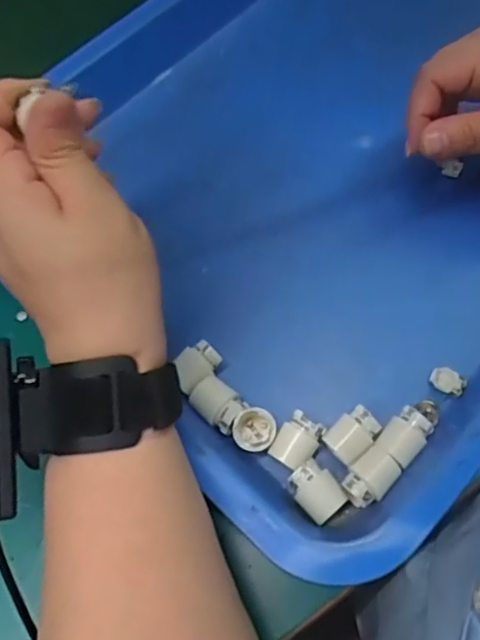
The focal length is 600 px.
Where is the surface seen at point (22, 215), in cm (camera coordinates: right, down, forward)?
(-8.1, -4.0, 23.1)

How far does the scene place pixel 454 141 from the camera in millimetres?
287

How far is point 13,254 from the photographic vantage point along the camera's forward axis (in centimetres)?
23.5

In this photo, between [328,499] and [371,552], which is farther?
[328,499]

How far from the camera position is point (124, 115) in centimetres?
41.1

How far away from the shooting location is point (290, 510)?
293 mm

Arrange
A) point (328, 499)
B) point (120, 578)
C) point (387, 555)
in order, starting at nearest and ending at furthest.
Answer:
point (120, 578) < point (387, 555) < point (328, 499)

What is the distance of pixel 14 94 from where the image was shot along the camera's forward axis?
0.822 feet

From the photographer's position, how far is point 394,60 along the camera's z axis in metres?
0.465

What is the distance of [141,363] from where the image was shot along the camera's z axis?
0.801 feet

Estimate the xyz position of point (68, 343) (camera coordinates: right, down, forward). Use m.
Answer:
(-0.065, 0.009, 0.239)

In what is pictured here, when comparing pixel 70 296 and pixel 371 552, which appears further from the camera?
pixel 371 552

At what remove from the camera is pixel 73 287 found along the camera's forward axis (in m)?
0.235

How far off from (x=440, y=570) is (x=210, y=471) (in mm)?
177

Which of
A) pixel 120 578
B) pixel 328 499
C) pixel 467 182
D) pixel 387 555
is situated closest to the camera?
pixel 120 578

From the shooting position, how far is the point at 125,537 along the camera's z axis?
0.783ft

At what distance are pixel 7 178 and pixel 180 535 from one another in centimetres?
15.6

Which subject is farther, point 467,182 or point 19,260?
point 467,182

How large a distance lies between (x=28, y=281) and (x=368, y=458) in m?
0.178

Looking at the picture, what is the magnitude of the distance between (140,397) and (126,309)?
0.035 m

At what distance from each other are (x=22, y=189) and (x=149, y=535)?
0.141m

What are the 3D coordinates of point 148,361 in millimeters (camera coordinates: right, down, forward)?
(-36, 16, 246)

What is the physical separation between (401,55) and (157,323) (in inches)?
13.82
